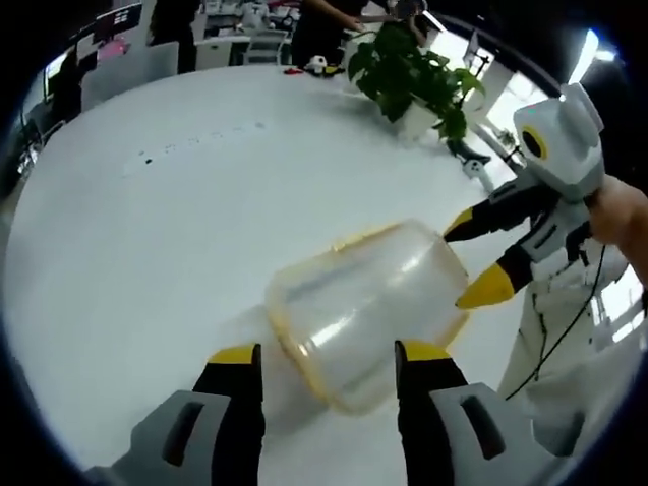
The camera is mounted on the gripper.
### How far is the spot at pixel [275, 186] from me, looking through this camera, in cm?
27.3 centimetres from the camera.

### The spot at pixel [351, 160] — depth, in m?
The depth is 0.360 metres.

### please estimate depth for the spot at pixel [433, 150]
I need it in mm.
541 millimetres or so.

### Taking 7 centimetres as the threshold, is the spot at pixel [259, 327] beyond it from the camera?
Yes

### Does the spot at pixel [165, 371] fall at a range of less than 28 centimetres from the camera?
Yes

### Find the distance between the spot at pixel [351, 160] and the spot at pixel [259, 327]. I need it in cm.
I'd say 30.7 centimetres.

